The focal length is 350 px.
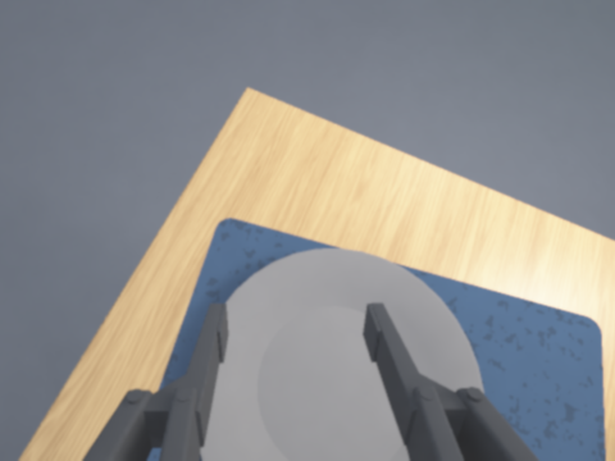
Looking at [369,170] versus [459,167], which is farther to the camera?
[459,167]

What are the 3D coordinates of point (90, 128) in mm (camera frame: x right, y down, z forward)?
(-828, -388, 1283)

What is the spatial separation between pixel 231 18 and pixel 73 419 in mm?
1669

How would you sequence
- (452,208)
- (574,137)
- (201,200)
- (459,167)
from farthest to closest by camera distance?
(574,137) → (459,167) → (452,208) → (201,200)

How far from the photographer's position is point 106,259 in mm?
1140

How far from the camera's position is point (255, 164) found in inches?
15.50

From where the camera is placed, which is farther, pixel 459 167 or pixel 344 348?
pixel 459 167

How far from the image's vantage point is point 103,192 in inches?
47.67

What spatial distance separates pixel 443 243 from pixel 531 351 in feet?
0.428

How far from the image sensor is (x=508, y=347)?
365mm

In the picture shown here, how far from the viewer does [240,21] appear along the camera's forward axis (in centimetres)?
154.1

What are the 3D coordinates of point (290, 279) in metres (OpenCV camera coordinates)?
(-0.018, 0.047, 0.340)

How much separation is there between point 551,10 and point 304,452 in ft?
7.413

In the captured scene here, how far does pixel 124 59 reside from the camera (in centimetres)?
140.2

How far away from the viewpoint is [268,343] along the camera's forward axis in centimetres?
33.0

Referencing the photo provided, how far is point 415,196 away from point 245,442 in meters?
0.299

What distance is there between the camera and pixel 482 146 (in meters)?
1.482
